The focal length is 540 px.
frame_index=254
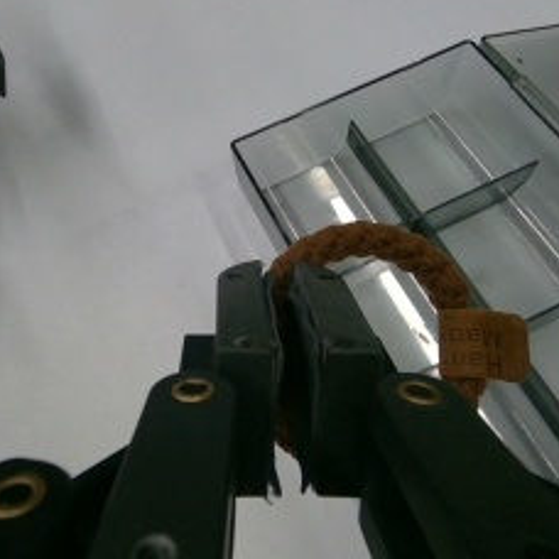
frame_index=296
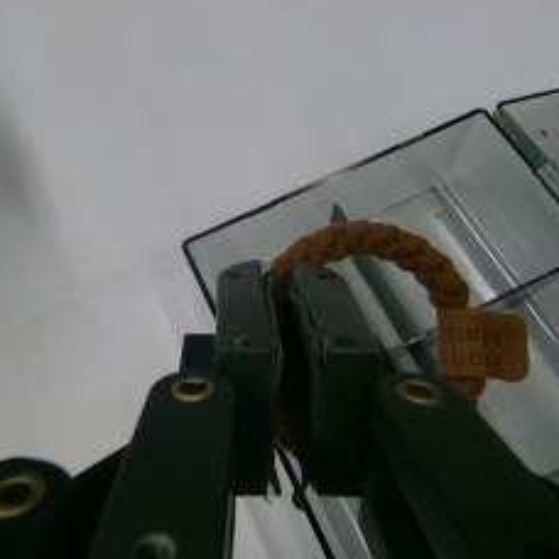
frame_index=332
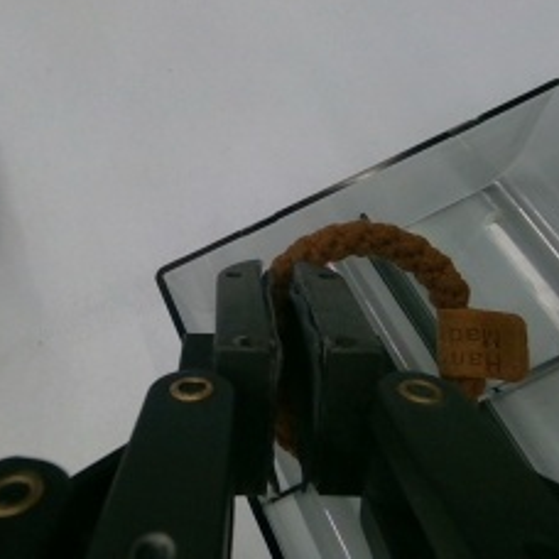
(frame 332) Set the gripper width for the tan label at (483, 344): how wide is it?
Measured across, the tan label at (483, 344) comes to 1.3 centimeters.
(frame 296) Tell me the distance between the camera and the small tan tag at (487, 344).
The small tan tag at (487, 344) lies at roughly 8.6 centimeters from the camera.
